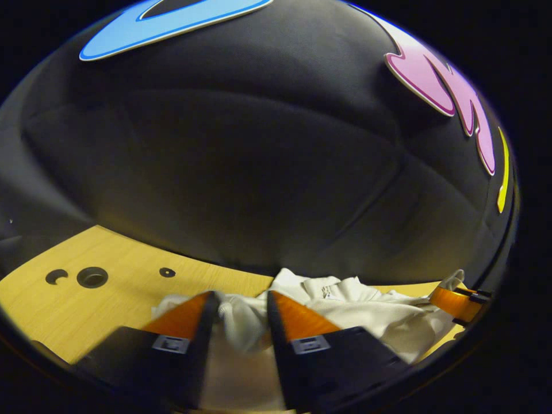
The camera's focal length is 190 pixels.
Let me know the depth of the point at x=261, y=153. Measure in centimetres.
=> It's about 15.3 centimetres away.
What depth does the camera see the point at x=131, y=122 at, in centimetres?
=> The point at x=131, y=122 sits about 12.3 centimetres away.
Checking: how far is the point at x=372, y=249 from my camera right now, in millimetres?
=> Somewhere near 225 millimetres.
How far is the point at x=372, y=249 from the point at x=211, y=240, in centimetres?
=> Around 21.9 centimetres, point to point.
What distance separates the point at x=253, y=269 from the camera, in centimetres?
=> Its depth is about 26.6 centimetres.
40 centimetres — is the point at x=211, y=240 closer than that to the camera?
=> Yes.
